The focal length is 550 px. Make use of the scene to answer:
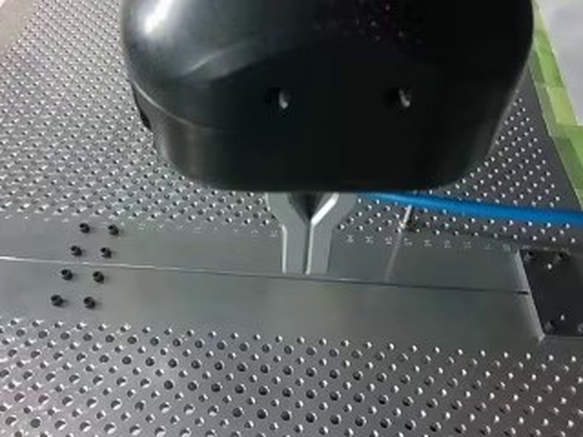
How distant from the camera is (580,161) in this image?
680 mm

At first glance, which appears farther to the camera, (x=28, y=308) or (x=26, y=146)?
(x=26, y=146)

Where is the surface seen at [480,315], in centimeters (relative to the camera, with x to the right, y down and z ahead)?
(17.6, 9.1, 52.4)

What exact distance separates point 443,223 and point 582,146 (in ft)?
0.762

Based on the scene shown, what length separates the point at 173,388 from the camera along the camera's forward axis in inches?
17.99

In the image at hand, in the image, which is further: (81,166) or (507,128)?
(507,128)

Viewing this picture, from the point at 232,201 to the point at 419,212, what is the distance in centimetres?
20.5

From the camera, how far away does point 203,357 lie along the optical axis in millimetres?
477

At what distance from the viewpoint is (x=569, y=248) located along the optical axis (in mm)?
586

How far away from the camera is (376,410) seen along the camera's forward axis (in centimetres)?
45.5

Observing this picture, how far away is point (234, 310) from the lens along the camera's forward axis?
51.2 centimetres

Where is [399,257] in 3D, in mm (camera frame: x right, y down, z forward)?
(110, 40, 567)

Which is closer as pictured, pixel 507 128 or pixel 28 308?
pixel 28 308

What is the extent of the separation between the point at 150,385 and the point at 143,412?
2.4 centimetres

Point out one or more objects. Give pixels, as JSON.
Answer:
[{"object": "cable", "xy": [511, 212]}]

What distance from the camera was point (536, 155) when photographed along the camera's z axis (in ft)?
2.239

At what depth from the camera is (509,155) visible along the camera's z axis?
2.231ft

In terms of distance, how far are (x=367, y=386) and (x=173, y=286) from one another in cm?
20.1
